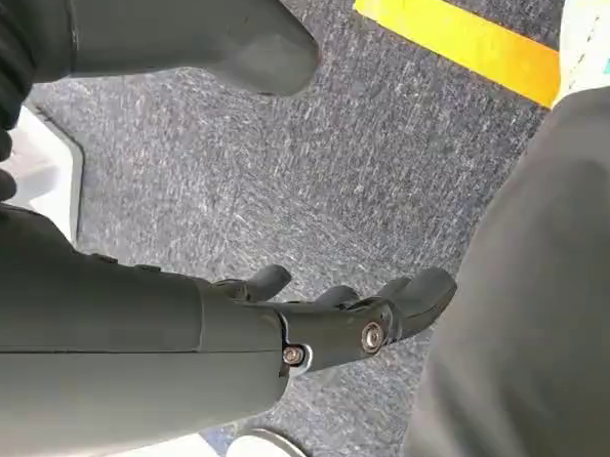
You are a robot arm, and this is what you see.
**How far is the spot at <492, 267> from where the picture was taken? (Unit: centimetres)**
31.6 centimetres

**What's the camera's distance to the spot at <169, 217>? (Unit: centimetres)**
107.0 centimetres

**What distance is the spot at <466, 268> from the camera at? (Unit: centimetres)**
34.2 centimetres

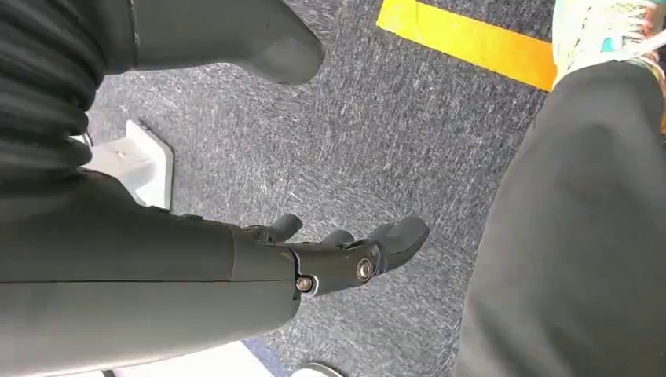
**How far is the spot at <330, 189> from where the picture was taken? (Unit: centimetres)**
81.6 centimetres

**What's the camera's distance to the spot at <377, 63>? (Unit: centimetres)**
65.3 centimetres

**What distance is the spot at <515, 100> from the camera at? (Unit: centimetres)**
53.5 centimetres

